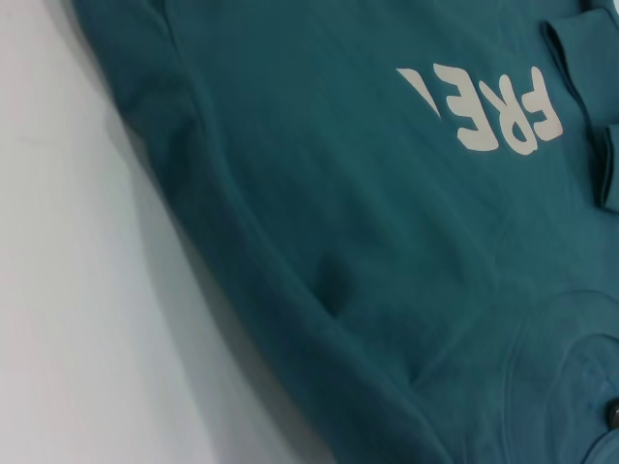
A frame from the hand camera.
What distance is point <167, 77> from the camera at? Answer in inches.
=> About 8.2 inches from the camera.
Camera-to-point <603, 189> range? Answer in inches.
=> Estimated at 15.1 inches.
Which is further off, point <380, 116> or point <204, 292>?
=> Point <380, 116>.
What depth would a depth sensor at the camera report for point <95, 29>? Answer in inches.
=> That's 8.2 inches.
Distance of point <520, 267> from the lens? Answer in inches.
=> Estimated at 11.8 inches.
